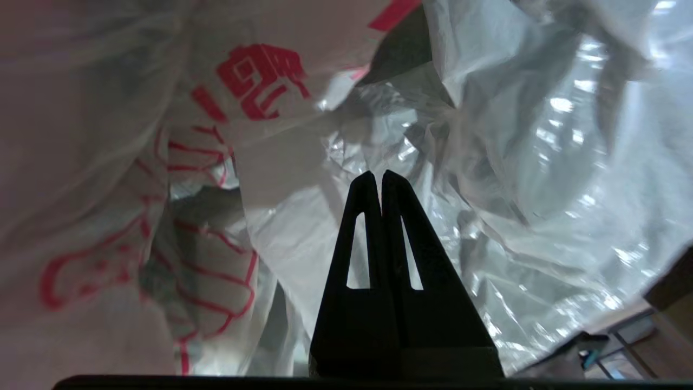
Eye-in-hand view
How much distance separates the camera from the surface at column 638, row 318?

124.5 cm

